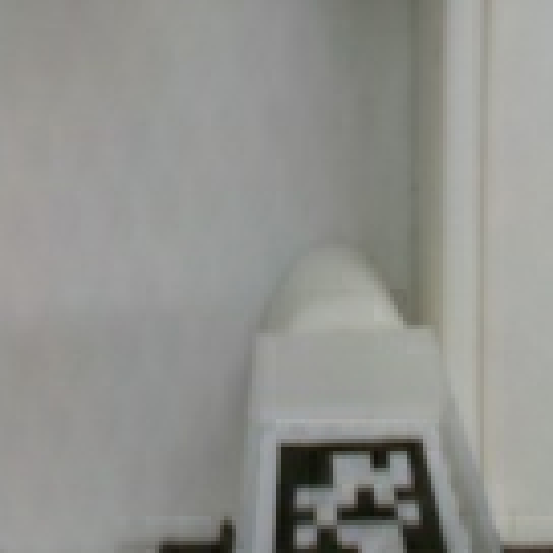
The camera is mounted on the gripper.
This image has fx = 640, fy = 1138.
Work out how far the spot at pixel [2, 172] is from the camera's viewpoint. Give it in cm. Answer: 14
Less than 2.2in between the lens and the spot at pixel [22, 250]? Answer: no
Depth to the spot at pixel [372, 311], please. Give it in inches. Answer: 5
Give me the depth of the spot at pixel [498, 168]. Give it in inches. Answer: 4
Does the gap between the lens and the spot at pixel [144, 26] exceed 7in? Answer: no
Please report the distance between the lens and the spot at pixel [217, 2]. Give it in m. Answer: 0.13
